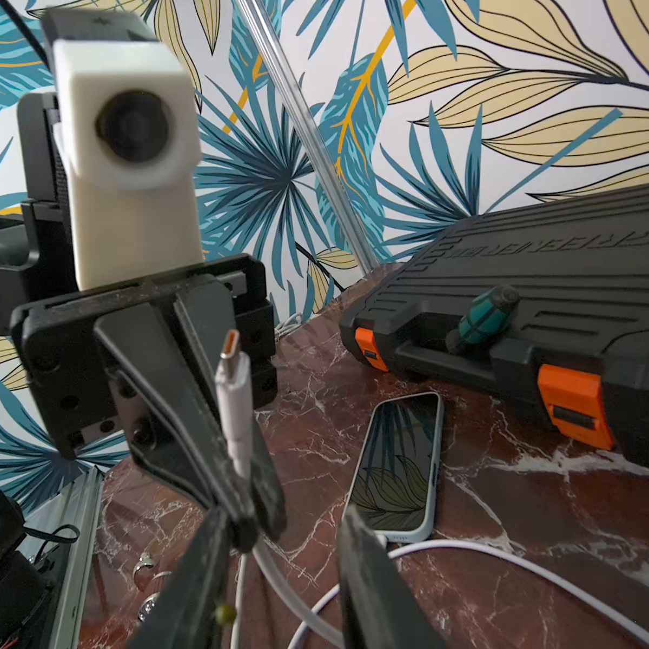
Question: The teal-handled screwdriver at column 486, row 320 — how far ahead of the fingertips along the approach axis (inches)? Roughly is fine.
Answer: About 7 inches.

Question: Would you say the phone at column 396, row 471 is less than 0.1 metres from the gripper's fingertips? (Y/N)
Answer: N.

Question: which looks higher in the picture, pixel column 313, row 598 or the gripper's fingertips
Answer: The gripper's fingertips.

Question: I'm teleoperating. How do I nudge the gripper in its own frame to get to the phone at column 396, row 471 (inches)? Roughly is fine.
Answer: Right 4 inches, down 7 inches and forward 7 inches.

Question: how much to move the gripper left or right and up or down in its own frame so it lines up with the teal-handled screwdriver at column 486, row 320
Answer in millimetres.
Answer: Right 156 millimetres and down 39 millimetres.

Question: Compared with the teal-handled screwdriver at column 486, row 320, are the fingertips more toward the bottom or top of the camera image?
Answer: Bottom.

